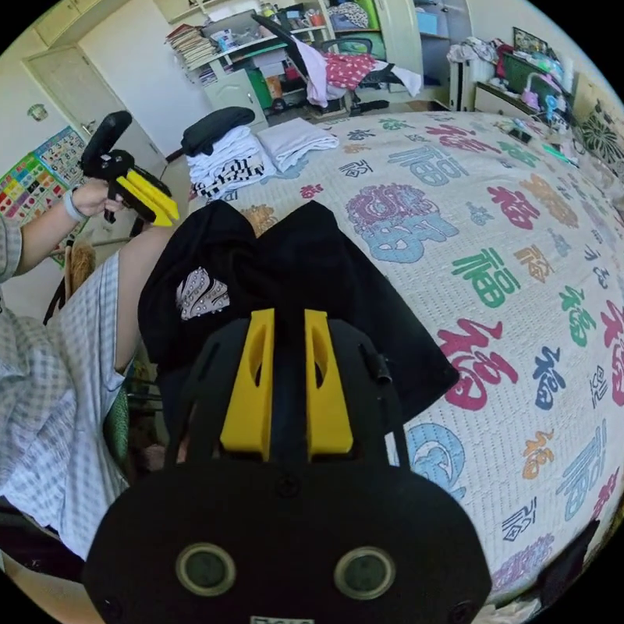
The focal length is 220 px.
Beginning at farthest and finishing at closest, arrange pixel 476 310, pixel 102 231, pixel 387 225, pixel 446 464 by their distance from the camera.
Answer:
pixel 102 231, pixel 387 225, pixel 476 310, pixel 446 464

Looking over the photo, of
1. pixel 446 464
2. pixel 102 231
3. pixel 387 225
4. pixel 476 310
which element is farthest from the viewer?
pixel 102 231

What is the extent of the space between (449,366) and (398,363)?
64mm

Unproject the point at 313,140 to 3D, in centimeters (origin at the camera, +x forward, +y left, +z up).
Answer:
(45.5, -1.2, 43.0)

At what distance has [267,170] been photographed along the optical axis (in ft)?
1.545

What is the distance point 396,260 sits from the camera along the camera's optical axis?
0.313 metres

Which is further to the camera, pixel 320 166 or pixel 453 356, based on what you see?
pixel 320 166

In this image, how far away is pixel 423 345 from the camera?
0.819 ft

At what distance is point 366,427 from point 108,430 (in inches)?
20.22

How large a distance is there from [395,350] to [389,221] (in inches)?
8.70

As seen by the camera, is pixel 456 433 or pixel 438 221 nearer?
pixel 456 433

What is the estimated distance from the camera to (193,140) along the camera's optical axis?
37.0 centimetres

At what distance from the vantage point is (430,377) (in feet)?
0.766

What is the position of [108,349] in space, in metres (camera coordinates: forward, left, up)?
(0.292, 0.376, -0.067)

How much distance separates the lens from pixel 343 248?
0.316 meters

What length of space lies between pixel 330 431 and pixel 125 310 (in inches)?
17.77

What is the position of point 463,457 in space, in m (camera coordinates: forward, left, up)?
(0.191, -0.184, -0.168)

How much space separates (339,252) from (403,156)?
352 mm

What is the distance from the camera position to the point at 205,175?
1.389 feet

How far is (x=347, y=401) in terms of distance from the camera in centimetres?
7.1

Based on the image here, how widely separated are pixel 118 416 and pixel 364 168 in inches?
28.94

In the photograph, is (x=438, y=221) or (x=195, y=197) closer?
(x=438, y=221)

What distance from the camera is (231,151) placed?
15.96 inches
